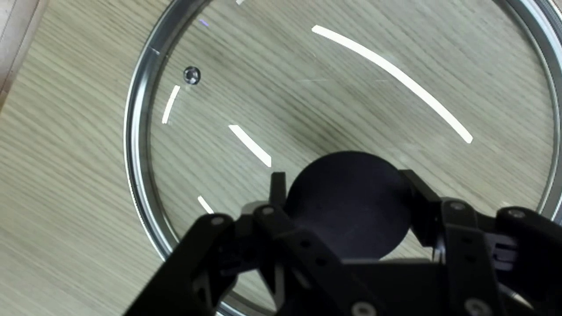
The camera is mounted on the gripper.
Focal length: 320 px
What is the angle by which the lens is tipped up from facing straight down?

About 18°

